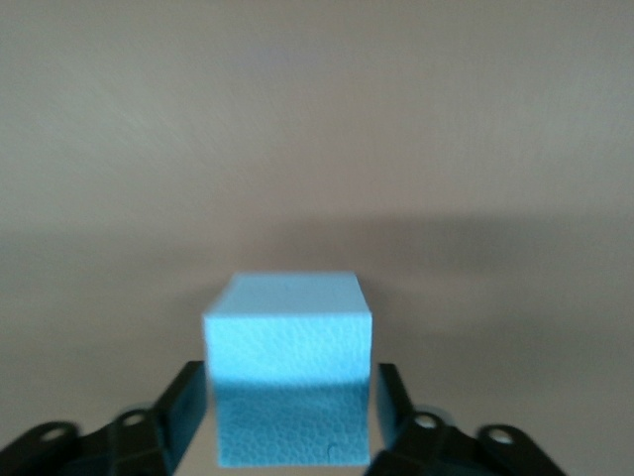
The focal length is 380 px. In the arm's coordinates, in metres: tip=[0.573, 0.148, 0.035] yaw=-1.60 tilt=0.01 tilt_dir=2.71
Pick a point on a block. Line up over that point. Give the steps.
Block: pixel (287, 388)
Going straight down, the gripper lands at: (294, 379)
Offset right in the image: about -0.001 m
Offset up in the image: about 0.010 m, ignoring height (the point only appears below the landing spot because of the viewpoint)
Image right, in the arm's axes = (cos(yaw), sin(yaw)) = (cos(-1.60), sin(-1.60)) = (-0.029, -1.000)
Image up, in the arm's axes = (-sin(yaw), cos(yaw)) = (1.000, -0.029)
Move = offset right * image right + offset up * image up = -0.001 * (-0.029, -1.000) + 0.010 * (1.000, -0.029) = (0.010, 0.001) m
New position = tip + move = (0.573, 0.148) + (0.010, 0.001) = (0.583, 0.149) m
Length of the move = sqrt(0.010^2 + 0.001^2) = 0.010 m
Lined up before moving (within 0.02 m)? 0.010 < 0.02, so yes
